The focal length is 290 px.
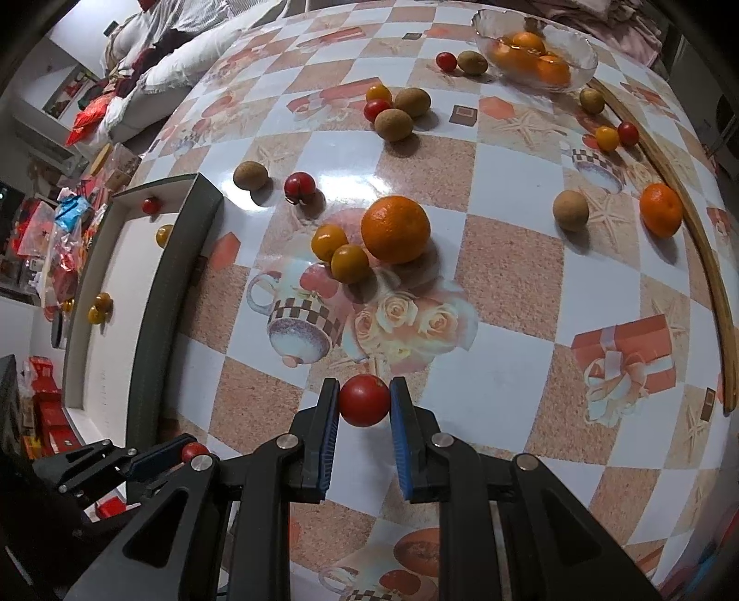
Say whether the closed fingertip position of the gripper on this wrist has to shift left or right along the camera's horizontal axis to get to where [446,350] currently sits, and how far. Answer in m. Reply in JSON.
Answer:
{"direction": "right", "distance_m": 0.044}

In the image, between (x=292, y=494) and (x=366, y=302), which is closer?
(x=292, y=494)

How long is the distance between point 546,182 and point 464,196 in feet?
0.207

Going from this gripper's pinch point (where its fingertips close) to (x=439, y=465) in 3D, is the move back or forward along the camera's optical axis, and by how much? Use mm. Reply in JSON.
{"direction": "back", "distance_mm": 57}

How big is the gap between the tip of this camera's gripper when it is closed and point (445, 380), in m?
0.046

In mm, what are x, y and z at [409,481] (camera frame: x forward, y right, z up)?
(67, 13, -45)

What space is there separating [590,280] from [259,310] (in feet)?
0.702

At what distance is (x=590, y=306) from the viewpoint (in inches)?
5.06

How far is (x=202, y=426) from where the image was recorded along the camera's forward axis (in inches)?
6.97

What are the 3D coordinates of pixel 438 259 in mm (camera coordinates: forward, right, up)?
(157, 43, 32)

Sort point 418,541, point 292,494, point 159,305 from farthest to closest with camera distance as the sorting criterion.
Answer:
point 159,305, point 418,541, point 292,494

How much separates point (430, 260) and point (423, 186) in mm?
53

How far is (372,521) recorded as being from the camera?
5.41 inches

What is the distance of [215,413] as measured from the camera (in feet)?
0.578

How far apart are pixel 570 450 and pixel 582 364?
51 millimetres

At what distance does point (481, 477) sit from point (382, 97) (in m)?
0.243

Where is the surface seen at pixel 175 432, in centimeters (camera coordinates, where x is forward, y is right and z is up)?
(18.3, -15.5, -9.7)

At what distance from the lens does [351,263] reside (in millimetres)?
150

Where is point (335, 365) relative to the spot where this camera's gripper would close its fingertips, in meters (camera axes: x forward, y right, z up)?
(0.032, -0.017, 0.008)

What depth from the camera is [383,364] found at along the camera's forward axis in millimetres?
154

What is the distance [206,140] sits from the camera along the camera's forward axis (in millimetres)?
245

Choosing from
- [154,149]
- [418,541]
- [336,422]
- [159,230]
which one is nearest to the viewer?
[336,422]

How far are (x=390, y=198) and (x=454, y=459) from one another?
0.123 m

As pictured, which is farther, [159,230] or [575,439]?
[159,230]

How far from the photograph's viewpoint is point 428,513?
13.1cm

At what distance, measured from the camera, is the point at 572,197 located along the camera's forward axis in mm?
122

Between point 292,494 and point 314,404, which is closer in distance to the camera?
point 292,494
